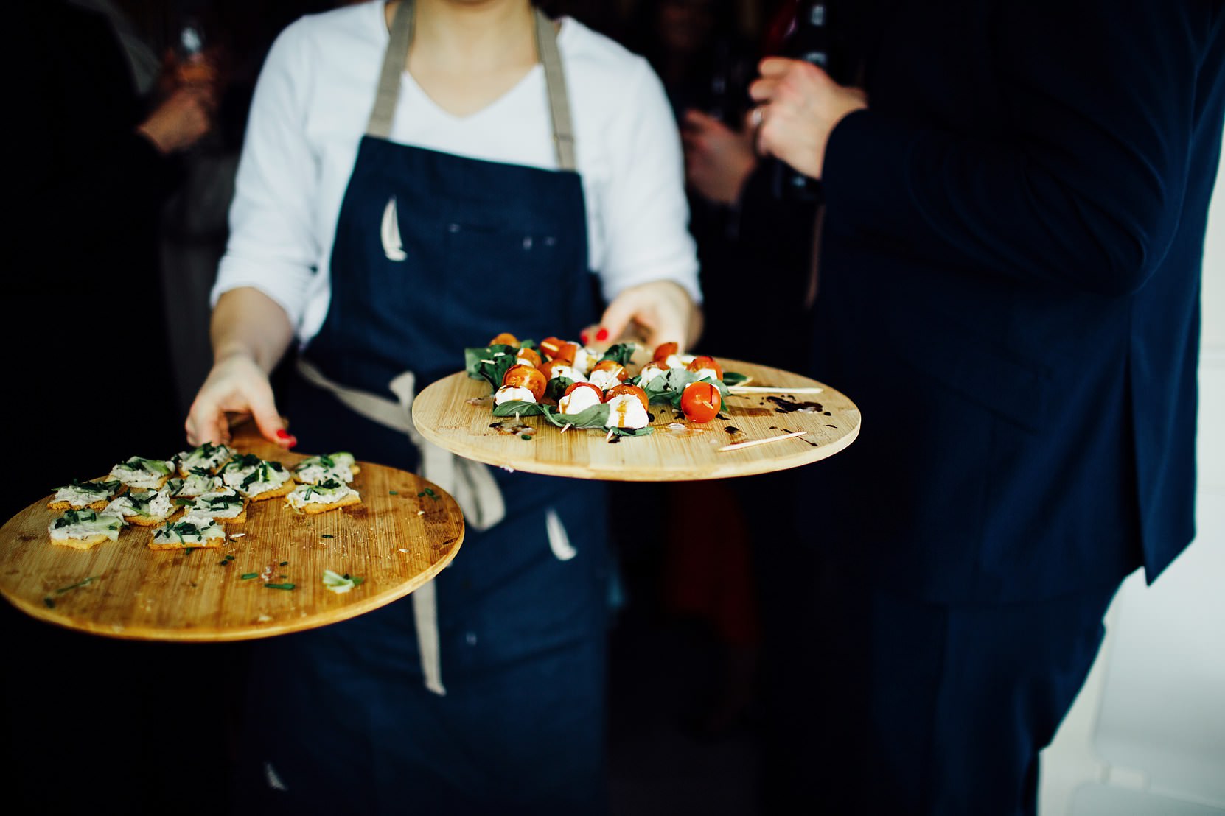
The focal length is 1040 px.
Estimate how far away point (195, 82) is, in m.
1.286
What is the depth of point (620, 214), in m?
1.064
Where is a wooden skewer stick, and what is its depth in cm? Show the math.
Pixel: (772, 389)
Opposite edges: (728, 389), (825, 389)
Size in the image = 825 - 728 = 97 px
Physical size ≈ 8.0 cm
Distance = focal length × physical size / size in the image = 1040 × 8.0 / 97 = 85.8 cm
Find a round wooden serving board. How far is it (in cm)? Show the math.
Pixel: (652, 451)
Opposite edges: (424, 433), (858, 429)
Size in the image = √((858 - 424)² + (433 - 429)²) = 434 px
Physical size ≈ 30.4 cm
Distance = focal length × physical size / size in the image = 1040 × 30.4 / 434 = 72.8 cm
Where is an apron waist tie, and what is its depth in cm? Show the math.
Pixel: (431, 470)
Opposite edges: (392, 379), (444, 693)
Size in the image = √((444 - 392)² + (693 - 379)²) = 318 px
Physical size ≈ 31.2 cm
Distance = focal length × physical size / size in the image = 1040 × 31.2 / 318 = 102.0 cm
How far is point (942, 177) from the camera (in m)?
0.799
